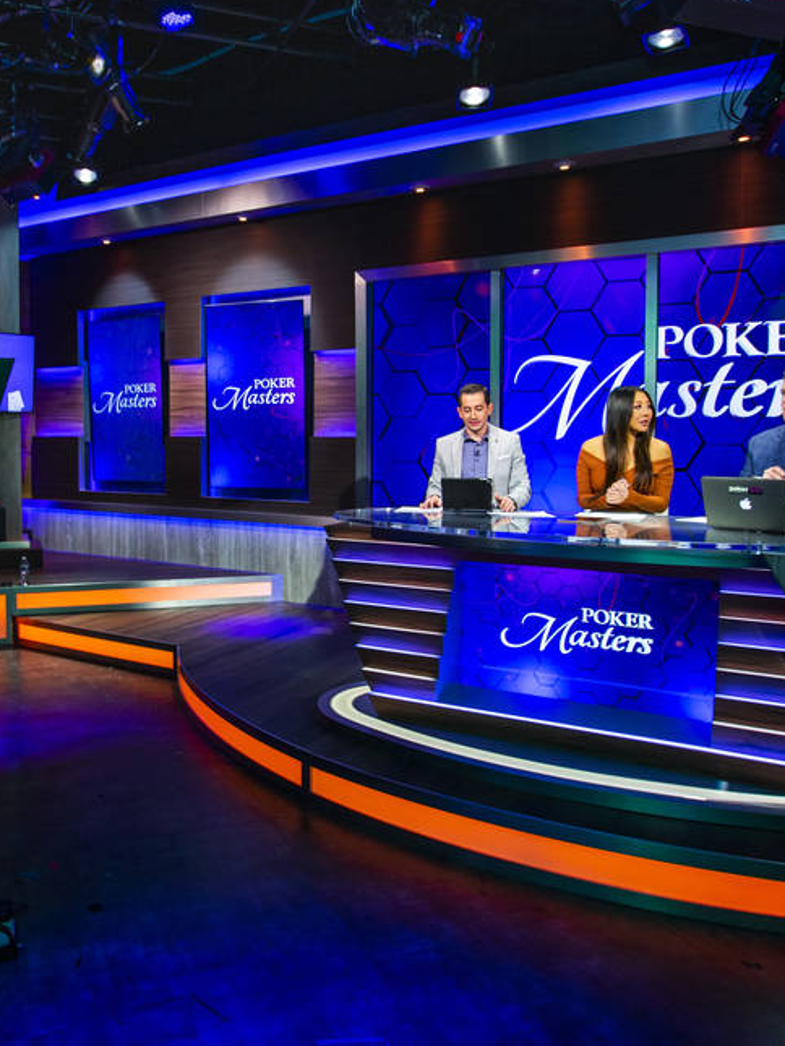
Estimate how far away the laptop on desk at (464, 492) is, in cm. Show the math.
Opposite edges: (440, 495), (493, 495)
Real size ≈ 24.0 cm
Size in the image = 493 - 440 = 53 px
Focal length ≈ 850 px
Depth = focal length · real size / size in the image = 850 · 24.0 / 53 = 384.9 cm
